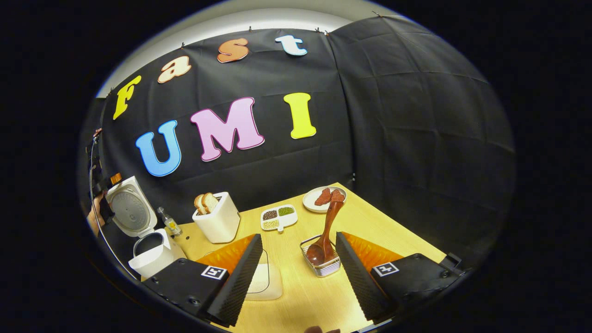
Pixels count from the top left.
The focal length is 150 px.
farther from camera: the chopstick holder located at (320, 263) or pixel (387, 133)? Pixel (387, 133)
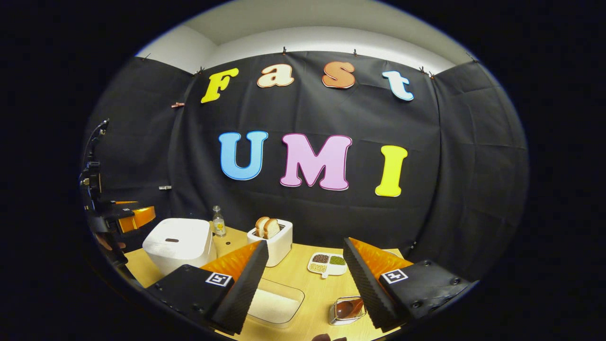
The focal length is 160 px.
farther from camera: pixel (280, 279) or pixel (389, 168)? Pixel (389, 168)
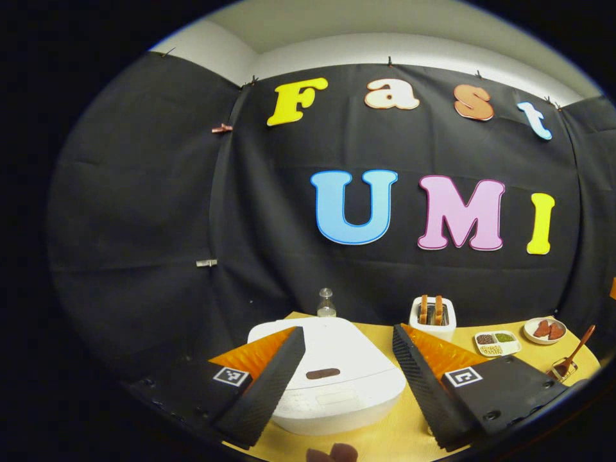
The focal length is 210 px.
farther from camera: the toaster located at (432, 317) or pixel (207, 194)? Pixel (207, 194)
